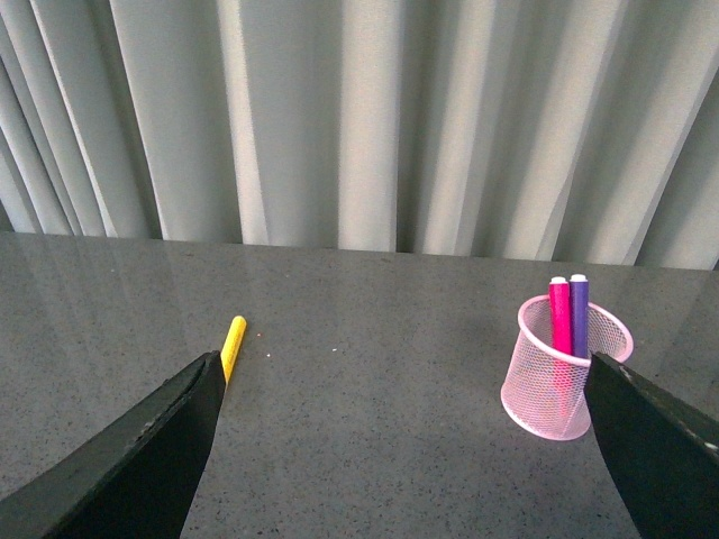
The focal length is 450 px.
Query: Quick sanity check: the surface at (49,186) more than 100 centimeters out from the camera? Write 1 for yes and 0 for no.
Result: 0
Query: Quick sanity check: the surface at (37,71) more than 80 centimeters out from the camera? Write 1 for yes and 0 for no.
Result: 0
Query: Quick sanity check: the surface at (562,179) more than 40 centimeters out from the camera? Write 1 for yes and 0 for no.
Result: 1
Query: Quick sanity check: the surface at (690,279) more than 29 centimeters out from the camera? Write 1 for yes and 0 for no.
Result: 1
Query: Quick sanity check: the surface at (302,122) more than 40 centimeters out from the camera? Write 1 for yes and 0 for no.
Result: 1
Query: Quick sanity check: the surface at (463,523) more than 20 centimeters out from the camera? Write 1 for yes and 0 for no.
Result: 1
